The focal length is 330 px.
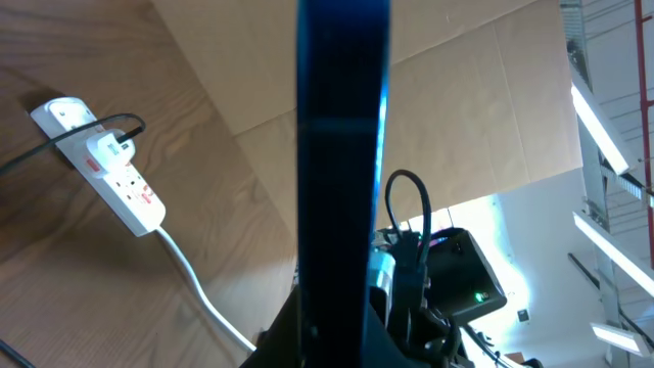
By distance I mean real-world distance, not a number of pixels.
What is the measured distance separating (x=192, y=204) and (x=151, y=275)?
175 mm

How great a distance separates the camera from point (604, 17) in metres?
2.606

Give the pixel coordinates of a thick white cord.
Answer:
[197, 286]

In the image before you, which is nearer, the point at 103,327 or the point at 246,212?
the point at 103,327

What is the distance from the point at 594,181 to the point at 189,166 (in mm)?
3914

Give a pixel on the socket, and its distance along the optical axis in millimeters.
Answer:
(107,169), 419 millimeters

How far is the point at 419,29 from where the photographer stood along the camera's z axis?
2.334 feet

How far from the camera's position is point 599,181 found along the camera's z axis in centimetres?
319.5

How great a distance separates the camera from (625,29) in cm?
259.4

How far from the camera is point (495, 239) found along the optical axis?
374.5cm

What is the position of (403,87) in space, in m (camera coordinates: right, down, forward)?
(0.171, -0.226, 0.773)

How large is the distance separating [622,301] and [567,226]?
1.114 meters

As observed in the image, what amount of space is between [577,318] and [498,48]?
4708 mm

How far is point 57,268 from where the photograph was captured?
37.0 cm

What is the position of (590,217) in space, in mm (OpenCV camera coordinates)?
(2787, 350, 3515)

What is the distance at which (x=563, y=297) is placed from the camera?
3954 mm

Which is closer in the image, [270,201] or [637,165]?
[270,201]

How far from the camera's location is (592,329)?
4.083 meters

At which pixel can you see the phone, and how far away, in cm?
(342, 153), 4.8 cm

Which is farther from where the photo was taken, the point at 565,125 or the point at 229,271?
the point at 565,125
